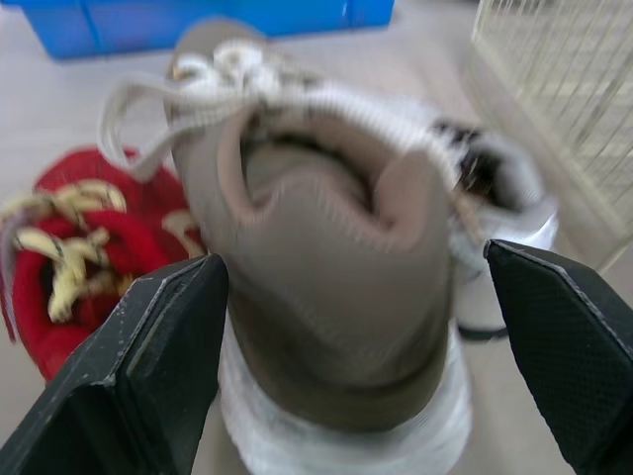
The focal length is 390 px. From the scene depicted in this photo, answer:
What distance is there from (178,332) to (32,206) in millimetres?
99

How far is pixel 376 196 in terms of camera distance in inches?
3.29

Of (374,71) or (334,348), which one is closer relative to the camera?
(334,348)

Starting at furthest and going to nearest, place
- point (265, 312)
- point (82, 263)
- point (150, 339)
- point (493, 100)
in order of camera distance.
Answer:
point (493, 100)
point (82, 263)
point (265, 312)
point (150, 339)

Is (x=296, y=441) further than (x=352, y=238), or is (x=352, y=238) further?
(x=296, y=441)

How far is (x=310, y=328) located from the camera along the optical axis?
0.079 meters

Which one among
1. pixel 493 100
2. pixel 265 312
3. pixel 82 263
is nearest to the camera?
pixel 265 312

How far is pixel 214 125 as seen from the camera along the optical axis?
0.396 ft

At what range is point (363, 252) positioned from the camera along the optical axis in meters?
0.070

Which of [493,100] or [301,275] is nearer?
[301,275]

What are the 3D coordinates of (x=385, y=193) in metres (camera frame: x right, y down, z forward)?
(0.013, -0.009, 0.082)

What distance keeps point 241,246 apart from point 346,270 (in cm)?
2.8

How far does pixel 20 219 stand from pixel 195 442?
0.102 meters

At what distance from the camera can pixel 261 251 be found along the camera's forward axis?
3.24 inches

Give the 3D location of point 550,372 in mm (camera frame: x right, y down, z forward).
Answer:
(44, 25, 74)

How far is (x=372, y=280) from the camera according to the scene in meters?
0.071

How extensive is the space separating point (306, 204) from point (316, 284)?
0.015m

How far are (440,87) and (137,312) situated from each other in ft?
0.978

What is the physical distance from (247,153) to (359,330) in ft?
0.214

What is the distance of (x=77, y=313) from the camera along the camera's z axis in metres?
0.118

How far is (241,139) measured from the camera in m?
0.114

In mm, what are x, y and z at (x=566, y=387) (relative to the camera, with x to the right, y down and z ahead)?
(44, 26, 69)

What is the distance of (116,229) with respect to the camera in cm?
12.9
